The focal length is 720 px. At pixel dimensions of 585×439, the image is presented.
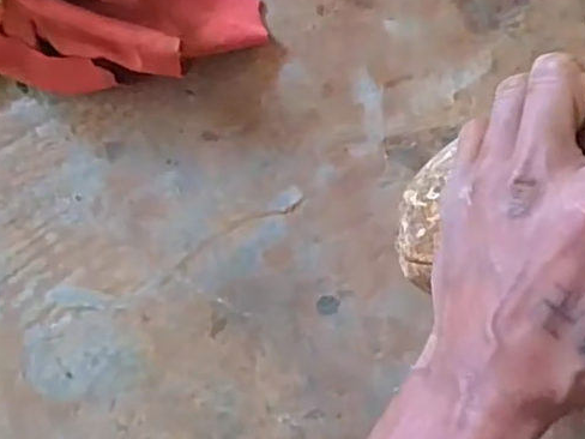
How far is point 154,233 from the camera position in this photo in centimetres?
50.2

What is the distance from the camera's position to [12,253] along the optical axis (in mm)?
501

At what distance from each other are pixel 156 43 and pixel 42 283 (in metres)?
0.181

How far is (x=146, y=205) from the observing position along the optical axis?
0.501 meters

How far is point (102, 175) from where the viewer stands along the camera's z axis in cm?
50.0

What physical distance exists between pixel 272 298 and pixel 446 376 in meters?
0.215

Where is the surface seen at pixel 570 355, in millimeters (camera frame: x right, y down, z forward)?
(104, 50, 272)

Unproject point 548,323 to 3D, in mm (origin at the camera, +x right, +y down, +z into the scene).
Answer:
(96, 38, 271)

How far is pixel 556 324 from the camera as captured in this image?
270 mm

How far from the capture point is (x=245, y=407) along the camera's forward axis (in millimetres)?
499

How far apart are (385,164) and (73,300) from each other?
0.749ft

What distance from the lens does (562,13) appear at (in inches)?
19.01

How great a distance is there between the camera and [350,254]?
49.7cm

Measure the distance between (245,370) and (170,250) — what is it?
0.310 ft

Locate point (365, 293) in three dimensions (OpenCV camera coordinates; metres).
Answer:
(0.050, 0.048, 0.495)

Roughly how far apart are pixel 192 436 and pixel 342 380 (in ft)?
0.348

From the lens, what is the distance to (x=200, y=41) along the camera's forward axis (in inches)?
18.70
